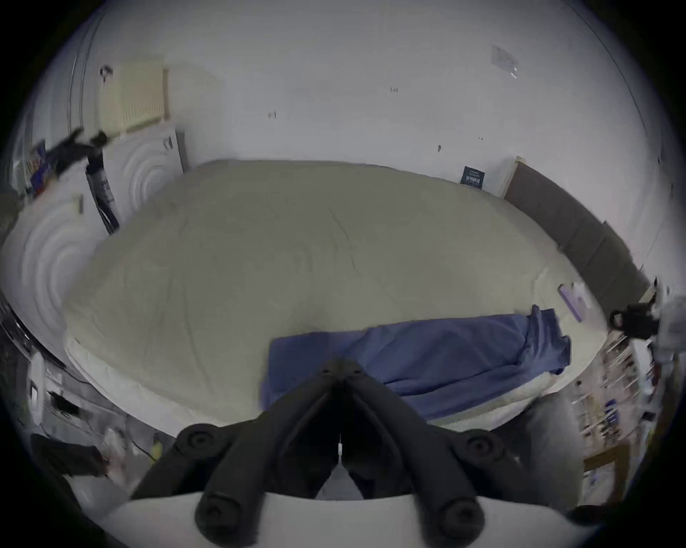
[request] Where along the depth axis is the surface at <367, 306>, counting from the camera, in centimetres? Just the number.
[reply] 34.5
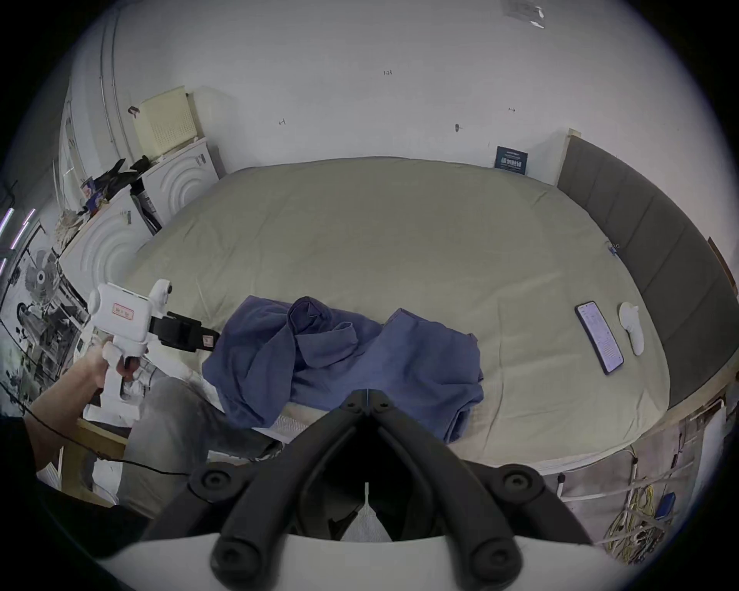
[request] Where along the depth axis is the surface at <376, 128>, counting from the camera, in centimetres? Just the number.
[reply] 91.4
